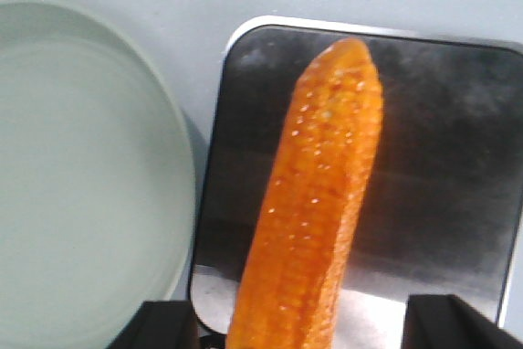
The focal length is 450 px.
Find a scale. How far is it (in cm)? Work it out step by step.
Pixel: (465, 100)
Endpoints: (198, 223), (511, 259)
Apparent size = sqrt((511 - 198)**2 + (259 - 223)**2) = 315 px
Actual size ~ 13.6 cm
Depth = focal length * actual size / apparent size = 450 * 13.6 / 315 = 19.4 cm
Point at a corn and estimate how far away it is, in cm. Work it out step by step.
Pixel: (278, 342)
Endpoints: (262, 205), (354, 229)
Apparent size = sqrt((354 - 262)**2 + (229 - 205)**2) = 95 px
Actual size ~ 3.5 cm
Depth = focal length * actual size / apparent size = 450 * 3.5 / 95 = 16.6 cm
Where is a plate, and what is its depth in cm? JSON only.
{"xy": [98, 171], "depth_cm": 24.7}
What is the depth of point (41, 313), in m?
0.250
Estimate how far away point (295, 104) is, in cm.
16.6
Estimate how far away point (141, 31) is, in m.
0.245
